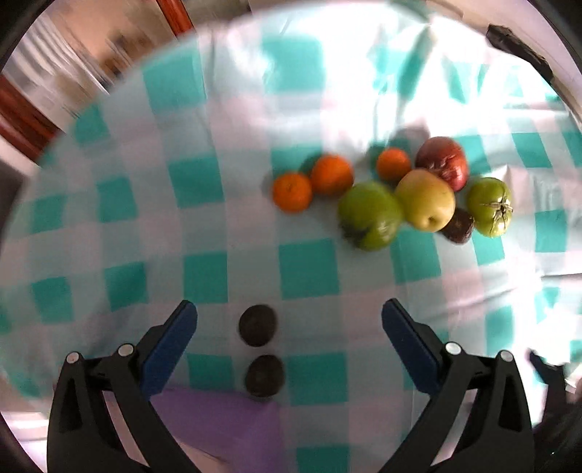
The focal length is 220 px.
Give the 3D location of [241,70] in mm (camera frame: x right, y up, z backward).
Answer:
(-40, 141, -145)

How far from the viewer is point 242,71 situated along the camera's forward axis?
0.480ft

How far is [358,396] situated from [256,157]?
0.258 metres

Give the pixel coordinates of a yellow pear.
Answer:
(426,200)

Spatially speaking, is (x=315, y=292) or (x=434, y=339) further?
(x=315, y=292)

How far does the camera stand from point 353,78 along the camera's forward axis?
0.537ft

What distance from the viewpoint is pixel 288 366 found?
0.189 metres

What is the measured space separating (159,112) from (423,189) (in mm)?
248

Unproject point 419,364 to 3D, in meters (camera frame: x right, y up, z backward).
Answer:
(0.050, -0.048, -0.065)

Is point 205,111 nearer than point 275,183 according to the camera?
Yes

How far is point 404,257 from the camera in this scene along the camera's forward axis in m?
0.204

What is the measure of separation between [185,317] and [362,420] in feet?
0.654

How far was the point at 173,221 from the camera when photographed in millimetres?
236

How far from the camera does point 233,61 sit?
13.8cm

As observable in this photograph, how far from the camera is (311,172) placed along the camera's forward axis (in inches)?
8.83

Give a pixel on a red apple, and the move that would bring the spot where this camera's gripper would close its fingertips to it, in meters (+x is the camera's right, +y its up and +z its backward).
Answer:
[443,162], offset (0.150, 0.110, -0.043)

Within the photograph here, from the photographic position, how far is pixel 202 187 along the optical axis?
22.6 cm

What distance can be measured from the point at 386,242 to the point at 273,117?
0.151 m
